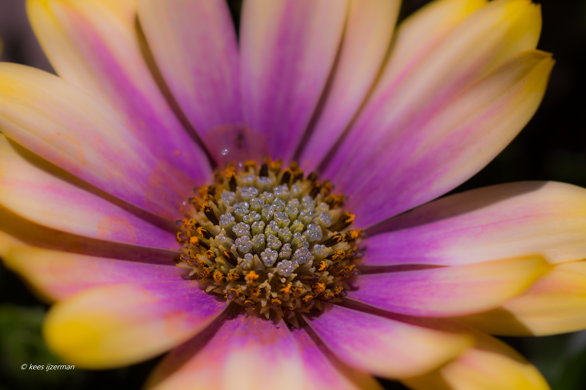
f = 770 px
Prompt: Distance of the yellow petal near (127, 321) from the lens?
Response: 0.063 metres

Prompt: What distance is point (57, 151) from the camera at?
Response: 0.075 metres

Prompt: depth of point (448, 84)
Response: 0.084 metres

